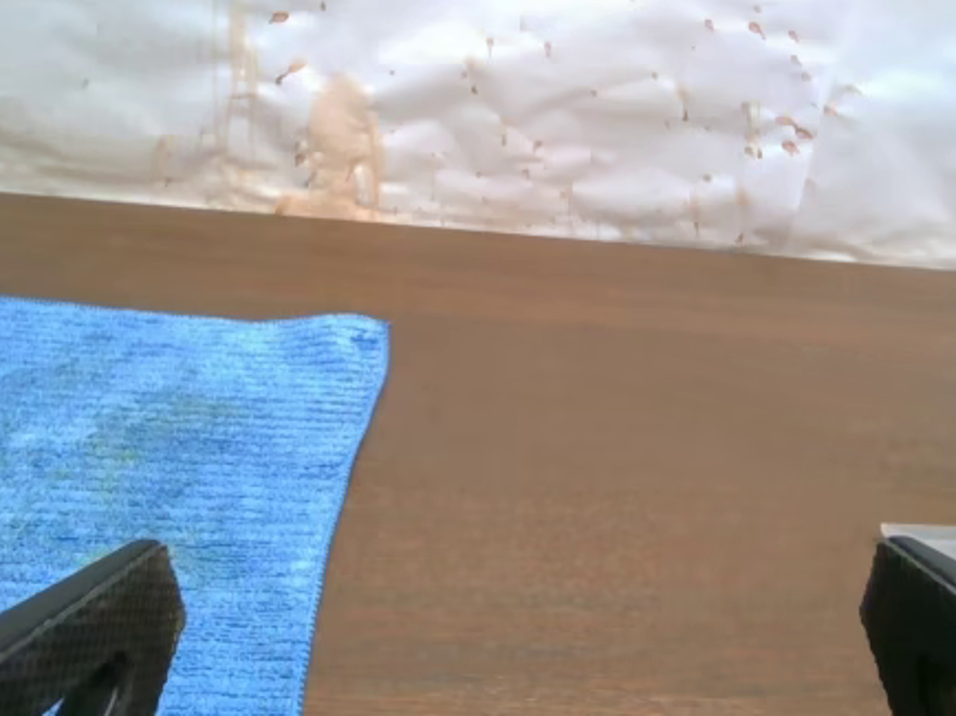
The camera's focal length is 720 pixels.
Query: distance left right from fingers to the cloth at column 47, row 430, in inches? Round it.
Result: It's 10 in to the left.
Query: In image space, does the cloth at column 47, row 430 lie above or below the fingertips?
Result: In the image, the cloth at column 47, row 430 is above the fingertips.
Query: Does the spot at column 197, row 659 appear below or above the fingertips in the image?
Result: The spot at column 197, row 659 appears below the fingertips in the image.
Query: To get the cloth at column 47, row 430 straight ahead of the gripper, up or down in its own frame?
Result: It's down.
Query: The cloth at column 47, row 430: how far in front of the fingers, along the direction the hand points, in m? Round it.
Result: About 0.21 m.
